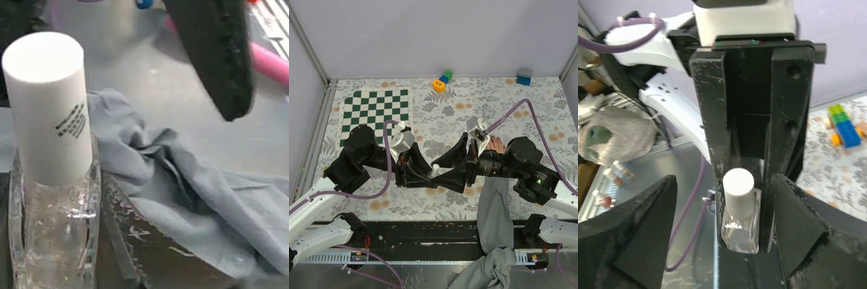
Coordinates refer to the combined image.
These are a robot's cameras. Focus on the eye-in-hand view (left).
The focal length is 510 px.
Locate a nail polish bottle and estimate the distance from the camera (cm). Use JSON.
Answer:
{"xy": [52, 188], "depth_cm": 11.2}

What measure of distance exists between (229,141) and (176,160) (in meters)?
0.171

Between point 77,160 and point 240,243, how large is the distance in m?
0.427

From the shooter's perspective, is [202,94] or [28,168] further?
[202,94]

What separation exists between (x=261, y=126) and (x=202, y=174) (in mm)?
224

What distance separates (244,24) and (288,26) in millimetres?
823

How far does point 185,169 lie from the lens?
1.679 ft

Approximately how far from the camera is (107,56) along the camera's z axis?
67.3 cm

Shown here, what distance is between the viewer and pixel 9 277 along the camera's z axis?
0.110 metres

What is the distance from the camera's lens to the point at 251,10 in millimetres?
871

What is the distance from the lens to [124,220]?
107 millimetres

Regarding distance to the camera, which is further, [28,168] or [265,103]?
[265,103]

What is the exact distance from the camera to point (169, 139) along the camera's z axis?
518 mm

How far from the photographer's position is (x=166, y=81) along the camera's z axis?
2.265 feet

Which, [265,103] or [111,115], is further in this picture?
[265,103]

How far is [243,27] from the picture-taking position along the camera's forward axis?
0.342 feet

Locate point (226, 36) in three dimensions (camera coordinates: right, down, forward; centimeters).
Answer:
(1.6, -2.1, 10.4)

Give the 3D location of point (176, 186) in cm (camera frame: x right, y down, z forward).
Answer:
(3.0, 4.1, 52.8)
